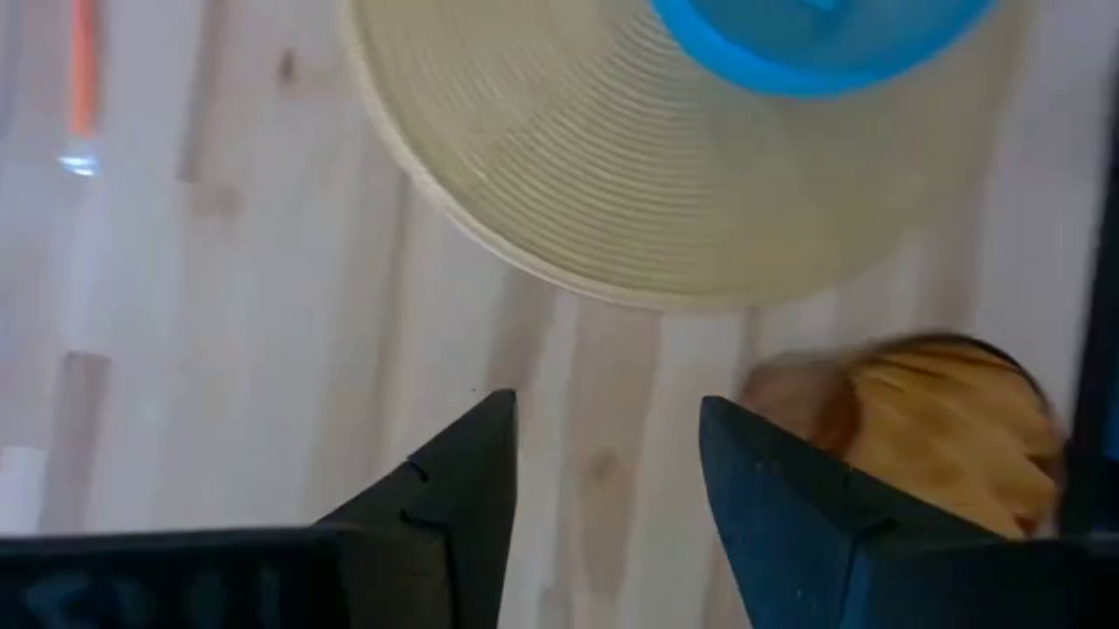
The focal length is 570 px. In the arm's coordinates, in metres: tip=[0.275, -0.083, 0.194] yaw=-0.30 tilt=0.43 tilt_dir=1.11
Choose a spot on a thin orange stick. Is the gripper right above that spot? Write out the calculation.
Thin orange stick: pixel (79, 98)
Spot straight below the gripper: (559, 383)
Error right in the picture ≈ -0.248 m
Error up in the picture ≈ 0.147 m
Picture right, in the arm's axes = (cos(yaw), sin(yaw)) = (cos(-0.30), sin(-0.30)) = (0.955, -0.296)
Picture up, in the arm's axes = (-sin(yaw), cos(yaw)) = (0.296, 0.955)
Move = error right × picture right + error up × picture up = -0.248 × (0.955, -0.296) + 0.147 × (0.296, 0.955) = (-0.193, 0.214) m
New position = tip + move = (0.275, -0.083) + (-0.193, 0.214) = (0.082, 0.131) m
Distance to move = √((-0.193)² + 0.214²) = 0.288 m
Lined up (within 0.02 m)? 0.288 ≥ 0.02, so no
